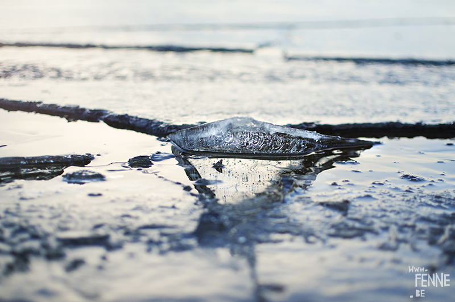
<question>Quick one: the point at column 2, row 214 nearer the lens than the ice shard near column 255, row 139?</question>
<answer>Yes</answer>
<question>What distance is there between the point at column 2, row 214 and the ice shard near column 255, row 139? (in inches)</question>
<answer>8.5</answer>
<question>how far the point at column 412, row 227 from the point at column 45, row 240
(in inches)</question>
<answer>9.5</answer>
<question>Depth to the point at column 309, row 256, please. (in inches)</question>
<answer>11.2</answer>
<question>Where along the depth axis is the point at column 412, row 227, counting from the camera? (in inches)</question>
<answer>12.2</answer>
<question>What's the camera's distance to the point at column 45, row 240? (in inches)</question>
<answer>11.4</answer>
